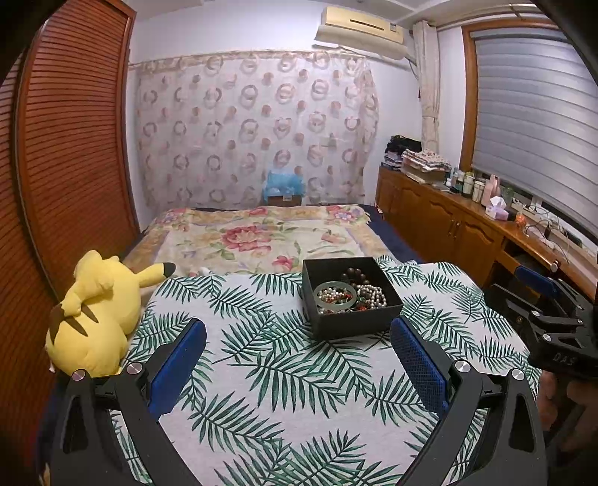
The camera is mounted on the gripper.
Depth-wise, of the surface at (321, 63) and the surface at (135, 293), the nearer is the surface at (135, 293).
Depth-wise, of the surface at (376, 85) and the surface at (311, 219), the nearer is the surface at (311, 219).
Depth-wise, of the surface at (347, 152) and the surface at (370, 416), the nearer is the surface at (370, 416).
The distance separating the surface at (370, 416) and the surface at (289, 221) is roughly 4.0 ft.
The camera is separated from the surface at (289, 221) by 4.4 ft.
